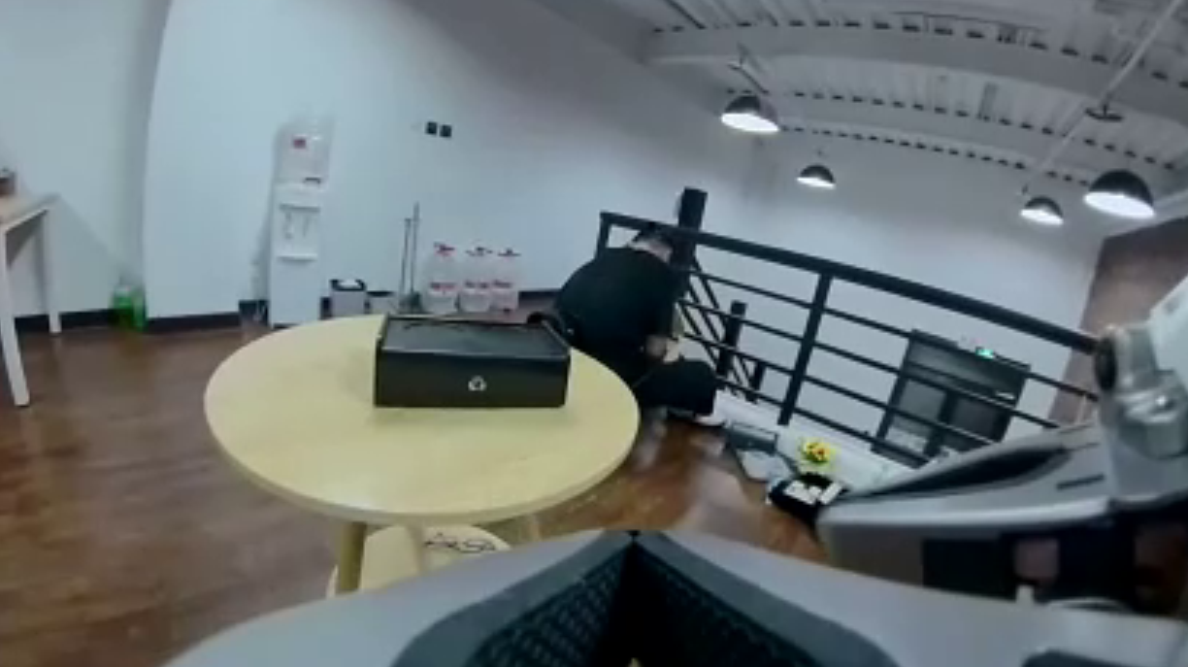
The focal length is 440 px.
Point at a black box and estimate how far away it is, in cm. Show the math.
Pixel: (470, 365)
Edges: (377, 360), (569, 365)
Apparent span = √((569 - 377)² + (365 - 360)²) = 192 px
Actual span ≈ 23.4 cm
Distance = focal length × actual span / apparent span = 440 × 23.4 / 192 = 53.6 cm
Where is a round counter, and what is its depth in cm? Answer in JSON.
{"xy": [315, 429], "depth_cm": 40.5}
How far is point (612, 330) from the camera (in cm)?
160.5
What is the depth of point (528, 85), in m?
3.378
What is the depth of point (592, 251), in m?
4.456
